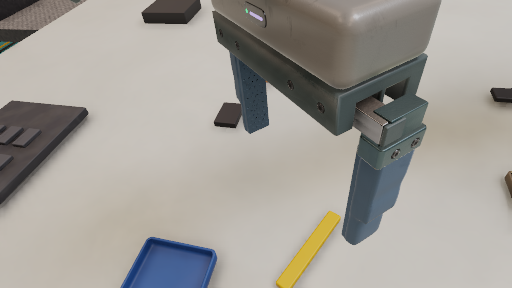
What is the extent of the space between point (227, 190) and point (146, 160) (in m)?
0.134

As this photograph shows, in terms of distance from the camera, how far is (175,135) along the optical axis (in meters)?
0.470

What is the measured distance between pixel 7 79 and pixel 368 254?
0.761 m

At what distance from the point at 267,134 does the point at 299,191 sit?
0.111 m

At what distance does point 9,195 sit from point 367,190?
18.57 inches

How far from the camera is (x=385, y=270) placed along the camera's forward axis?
0.976 feet

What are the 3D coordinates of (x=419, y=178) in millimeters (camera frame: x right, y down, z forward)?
(195, 41, 370)

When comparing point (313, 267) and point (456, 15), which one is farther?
point (456, 15)

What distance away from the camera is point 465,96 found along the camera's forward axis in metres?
0.468

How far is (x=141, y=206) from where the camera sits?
1.249ft

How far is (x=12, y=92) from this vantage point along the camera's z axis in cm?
61.1

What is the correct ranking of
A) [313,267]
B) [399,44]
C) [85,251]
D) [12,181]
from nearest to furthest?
[399,44] → [313,267] → [85,251] → [12,181]

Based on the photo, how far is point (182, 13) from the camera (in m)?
0.748

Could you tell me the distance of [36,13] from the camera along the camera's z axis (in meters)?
1.701

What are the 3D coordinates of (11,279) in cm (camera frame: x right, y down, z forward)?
(-25.9, 14.4, 32.9)

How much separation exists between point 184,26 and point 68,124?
0.393 meters

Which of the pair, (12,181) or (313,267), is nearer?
(313,267)

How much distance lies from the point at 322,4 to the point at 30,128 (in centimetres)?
52.2

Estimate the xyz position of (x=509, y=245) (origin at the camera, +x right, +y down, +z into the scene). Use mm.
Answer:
(247, 99, 303)

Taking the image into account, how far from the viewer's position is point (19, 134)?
477 mm

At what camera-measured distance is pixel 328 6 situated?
3.93 inches

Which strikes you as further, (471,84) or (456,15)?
(456,15)

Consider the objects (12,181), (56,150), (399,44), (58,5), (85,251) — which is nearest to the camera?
(399,44)
